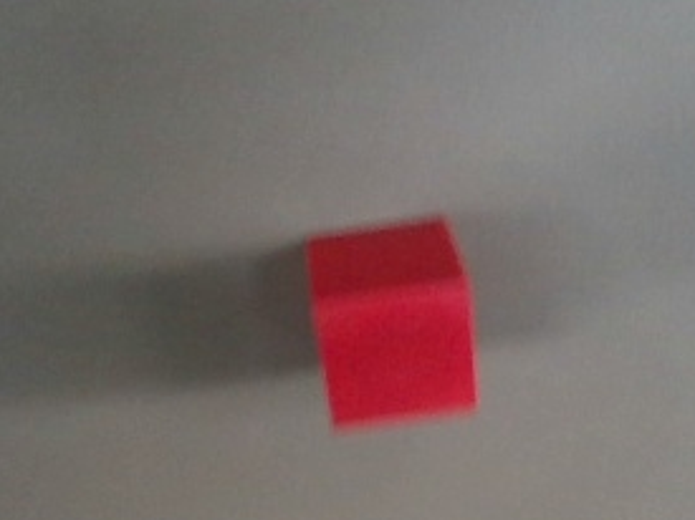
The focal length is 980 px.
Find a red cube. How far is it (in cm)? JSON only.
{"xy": [395, 316], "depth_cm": 22.1}
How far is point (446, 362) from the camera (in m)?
0.228
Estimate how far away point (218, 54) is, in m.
0.223
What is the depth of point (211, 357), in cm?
26.3
